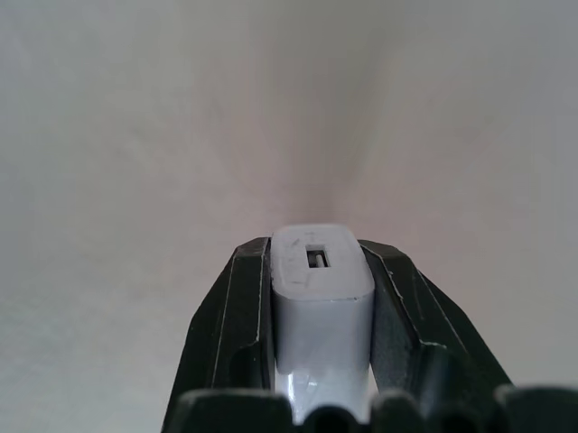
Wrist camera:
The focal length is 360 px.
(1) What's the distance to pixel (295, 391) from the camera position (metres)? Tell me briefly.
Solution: 0.082 metres from the camera.
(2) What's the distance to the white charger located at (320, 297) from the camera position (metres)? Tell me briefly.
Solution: 0.074 metres from the camera.
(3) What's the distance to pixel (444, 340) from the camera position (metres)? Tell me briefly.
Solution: 0.062 metres from the camera.
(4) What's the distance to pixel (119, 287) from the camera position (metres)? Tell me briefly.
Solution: 0.136 metres from the camera.
